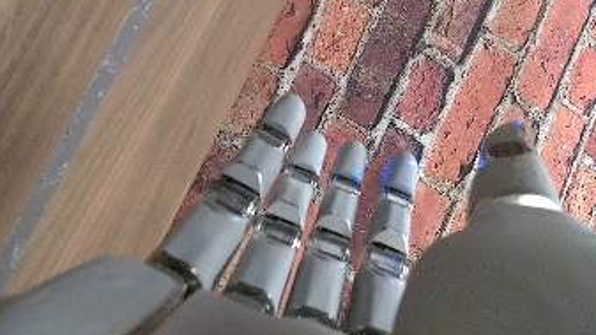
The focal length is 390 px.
**How far into the scene is the spot at 326,41, counting from the camera?**
Its depth is about 55.2 cm.

**Out of the spot at 250,121 and the spot at 114,126, which one is the farther away?**
That's the spot at 250,121.

**What's the depth of the brick wall near 570,54 in this frame?**
It's 54.2 cm away.

**How far into the scene is the spot at 441,153, counting from the camera?**
Approximately 53.0 cm.

**Tell me which of the spot at 121,224 and the spot at 27,117 sits nearer to the lens.**
That would be the spot at 27,117.

**depth from camera for the spot at 13,291**
Its depth is about 26.3 cm.

**How far does the brick wall near 570,54 sit from the spot at 27,117?**
Straight line: 62.7 cm.

